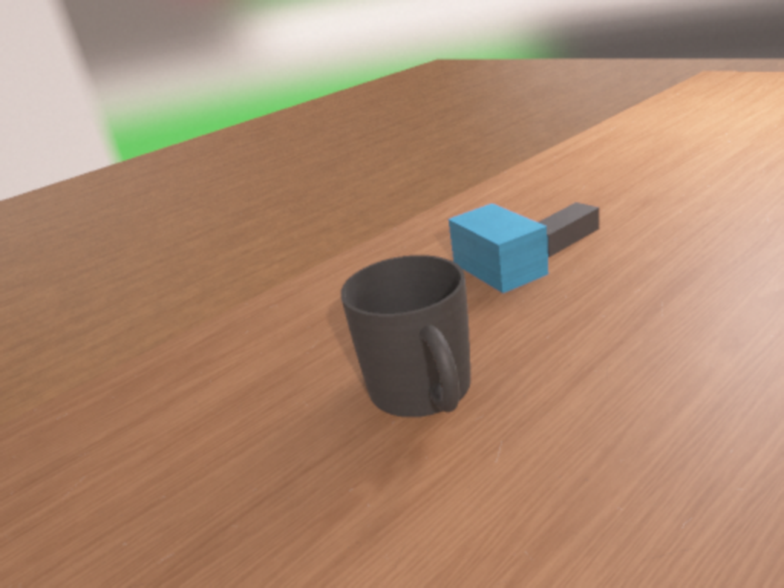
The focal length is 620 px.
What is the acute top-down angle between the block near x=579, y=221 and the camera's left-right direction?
38 deg.

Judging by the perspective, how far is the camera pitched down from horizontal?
28 deg.

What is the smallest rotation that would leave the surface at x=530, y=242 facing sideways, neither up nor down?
1 deg.

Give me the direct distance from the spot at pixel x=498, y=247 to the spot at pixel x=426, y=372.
156 mm.

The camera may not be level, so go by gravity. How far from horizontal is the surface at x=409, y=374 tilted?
87 deg.

